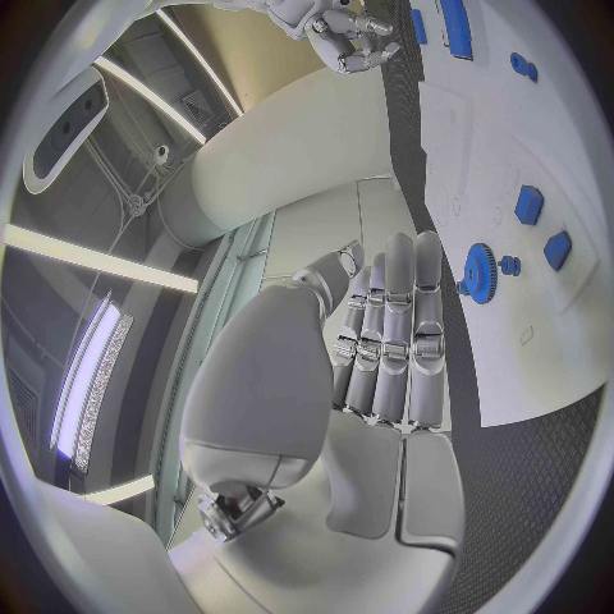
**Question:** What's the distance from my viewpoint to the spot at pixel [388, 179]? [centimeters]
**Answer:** That's 130.1 centimeters.

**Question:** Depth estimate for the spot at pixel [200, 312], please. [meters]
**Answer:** It's 1.310 meters away.

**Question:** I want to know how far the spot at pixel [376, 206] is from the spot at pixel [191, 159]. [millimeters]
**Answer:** approx 1583 millimeters

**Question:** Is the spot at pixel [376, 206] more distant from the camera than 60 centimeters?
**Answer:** Yes.

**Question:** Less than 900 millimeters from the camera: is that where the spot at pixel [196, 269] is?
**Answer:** No.

